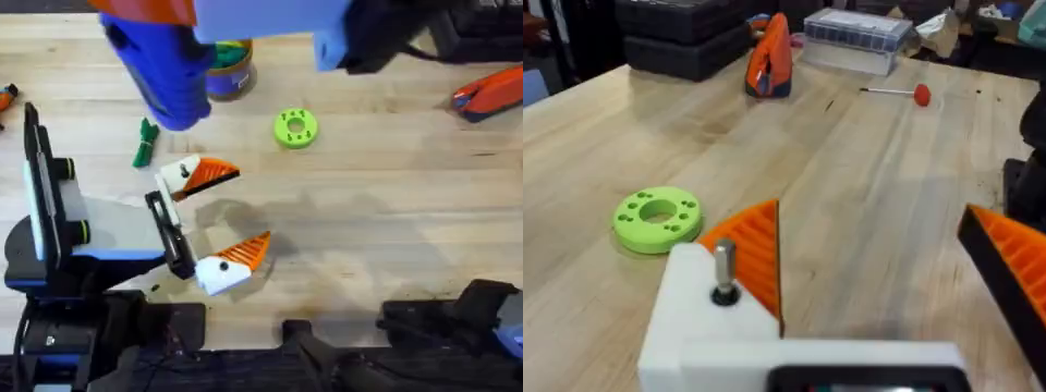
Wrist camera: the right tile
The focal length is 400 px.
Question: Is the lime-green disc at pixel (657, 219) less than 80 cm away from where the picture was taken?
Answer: yes

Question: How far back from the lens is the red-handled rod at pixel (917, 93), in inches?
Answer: 28.0 in

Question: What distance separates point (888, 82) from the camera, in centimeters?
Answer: 78.4 cm

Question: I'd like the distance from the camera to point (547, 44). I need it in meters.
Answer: 2.261 m

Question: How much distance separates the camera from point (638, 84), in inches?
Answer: 27.9 in

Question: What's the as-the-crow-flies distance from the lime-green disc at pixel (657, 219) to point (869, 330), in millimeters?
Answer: 241 mm

